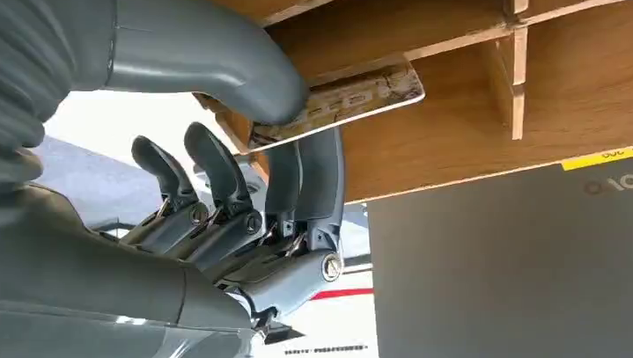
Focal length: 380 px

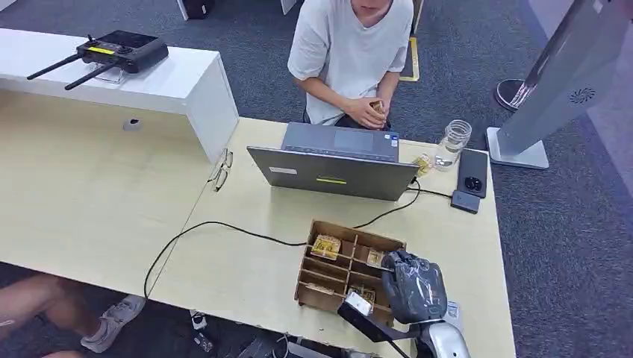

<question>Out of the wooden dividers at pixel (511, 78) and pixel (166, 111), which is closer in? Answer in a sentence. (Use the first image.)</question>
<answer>For the wooden dividers at pixel (511, 78) versus pixel (166, 111), closer to the camera is the wooden dividers at pixel (511, 78).</answer>
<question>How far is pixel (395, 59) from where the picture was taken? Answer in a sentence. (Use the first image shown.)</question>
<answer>Relative to the camera, pixel (395, 59) sits at a depth of 0.125 m.</answer>
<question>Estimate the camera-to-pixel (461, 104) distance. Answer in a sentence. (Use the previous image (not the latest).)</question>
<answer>Relative to the camera, pixel (461, 104) sits at a depth of 0.165 m.</answer>
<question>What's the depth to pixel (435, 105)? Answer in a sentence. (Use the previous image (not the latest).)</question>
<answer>In camera coordinates, pixel (435, 105) has a depth of 0.170 m.</answer>
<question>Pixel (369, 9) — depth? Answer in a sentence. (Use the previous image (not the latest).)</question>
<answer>From where the picture was taken, pixel (369, 9) is about 0.138 m away.</answer>
